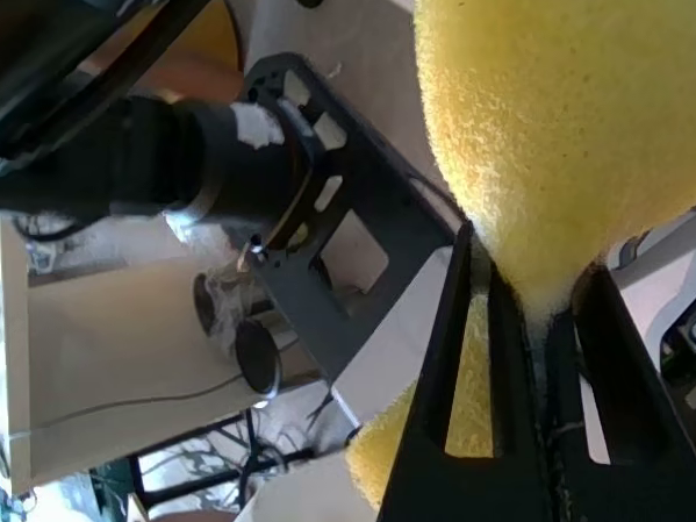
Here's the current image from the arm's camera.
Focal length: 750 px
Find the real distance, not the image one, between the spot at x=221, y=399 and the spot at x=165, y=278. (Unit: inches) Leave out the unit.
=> 22.7
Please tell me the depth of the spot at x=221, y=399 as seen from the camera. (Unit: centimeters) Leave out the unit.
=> 198.3
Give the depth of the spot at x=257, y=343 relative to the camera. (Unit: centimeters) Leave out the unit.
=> 201.0
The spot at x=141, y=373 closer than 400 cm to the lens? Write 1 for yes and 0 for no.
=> 1
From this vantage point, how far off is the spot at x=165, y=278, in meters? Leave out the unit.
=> 2.414
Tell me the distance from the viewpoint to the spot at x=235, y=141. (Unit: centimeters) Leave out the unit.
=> 51.4
